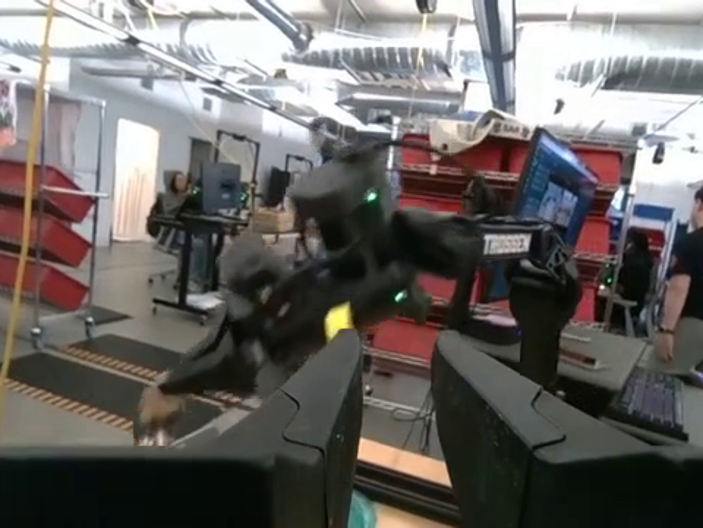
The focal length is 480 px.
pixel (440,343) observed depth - 0.1 m
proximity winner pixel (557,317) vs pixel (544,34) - Pixel (557,317)
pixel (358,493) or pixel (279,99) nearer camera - Pixel (358,493)
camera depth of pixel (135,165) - 4.9 m
